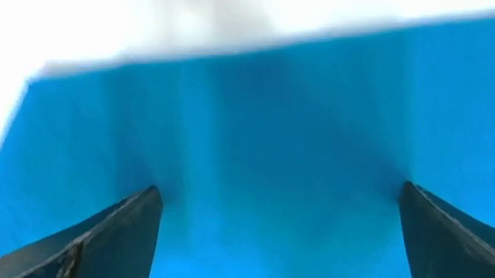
### Are the gripper fingertips closer than 0.03 m to the blue cloth @ <280, 153>? (Y/N)
Y.

